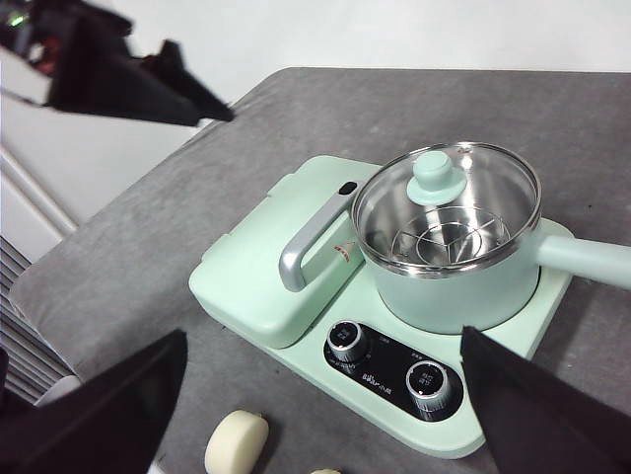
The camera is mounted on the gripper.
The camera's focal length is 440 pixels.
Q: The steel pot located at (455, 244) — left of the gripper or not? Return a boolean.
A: False
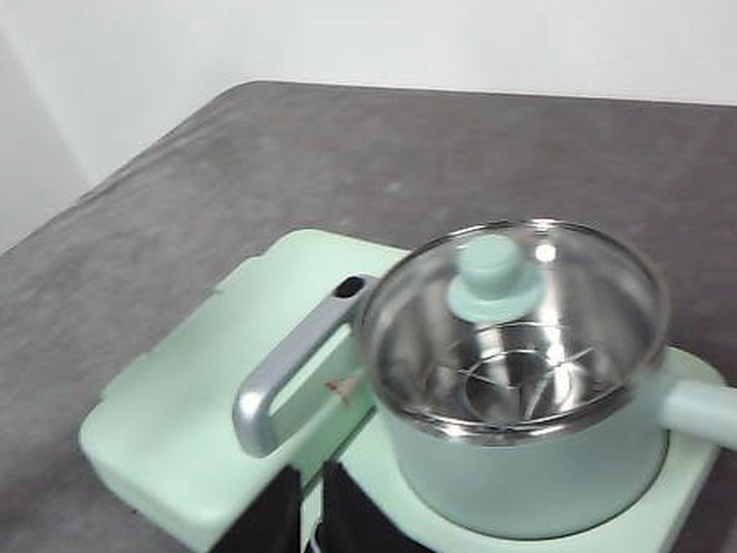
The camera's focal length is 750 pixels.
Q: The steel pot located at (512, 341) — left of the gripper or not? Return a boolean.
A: False
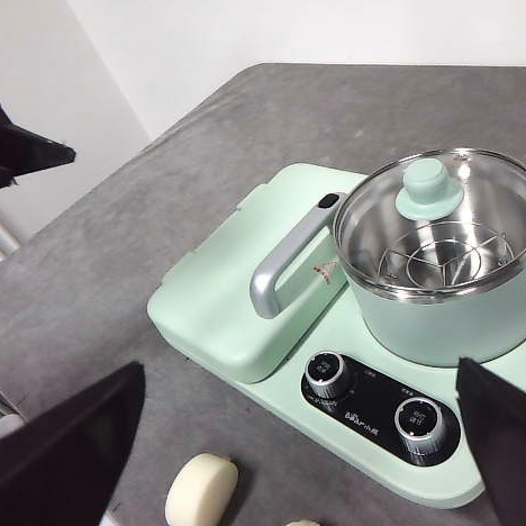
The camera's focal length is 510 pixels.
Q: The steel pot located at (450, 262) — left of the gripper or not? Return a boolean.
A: False
